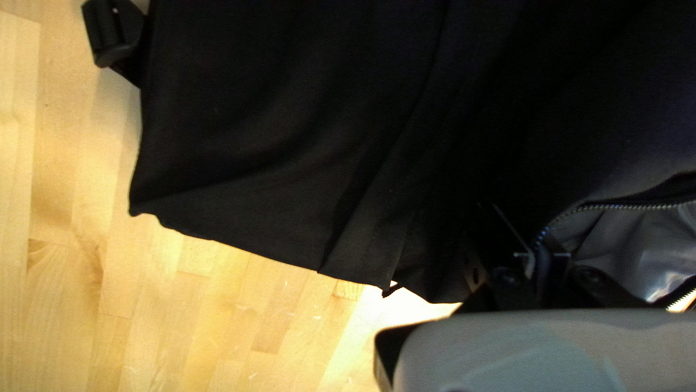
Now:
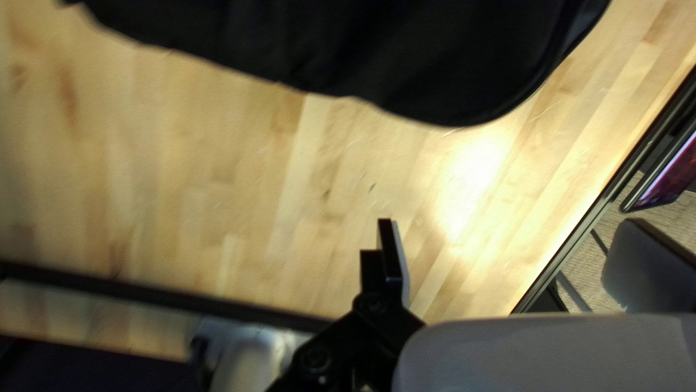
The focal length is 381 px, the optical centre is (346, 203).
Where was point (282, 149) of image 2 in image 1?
[337, 319]
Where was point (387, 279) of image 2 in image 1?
on the gripper
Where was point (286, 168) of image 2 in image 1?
[339, 336]
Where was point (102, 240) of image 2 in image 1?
out of view
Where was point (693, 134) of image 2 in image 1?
out of view
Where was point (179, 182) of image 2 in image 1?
[212, 353]
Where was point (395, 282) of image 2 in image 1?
on the gripper
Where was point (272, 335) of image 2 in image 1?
out of view
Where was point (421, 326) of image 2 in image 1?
on the gripper
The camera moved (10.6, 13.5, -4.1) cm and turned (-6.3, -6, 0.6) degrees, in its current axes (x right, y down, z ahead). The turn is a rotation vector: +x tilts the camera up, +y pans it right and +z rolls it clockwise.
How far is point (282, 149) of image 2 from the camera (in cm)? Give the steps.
Match in image 1: (337, 319)
Lens distortion: small
With the camera's turn undone = (337, 319) rotated by (6.3, 6, -0.6) degrees = (378, 275)
Disparity in y = 275 - 149 = 126 px
Pixels from centre = 275 - 203 = 72 px
Depth = (focal length * move down - pixels from centre * move ahead) / disparity = (381 * 13.5 - 72 * (-4.1)) / 126 = (5143.5 - (-295.2)) / 126 = 5438.7 / 126 = 43.2 cm
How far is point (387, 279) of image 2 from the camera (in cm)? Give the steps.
Match in image 1: it moves with the camera, so can't triangulate
Estimated depth ≈ 11.1 cm
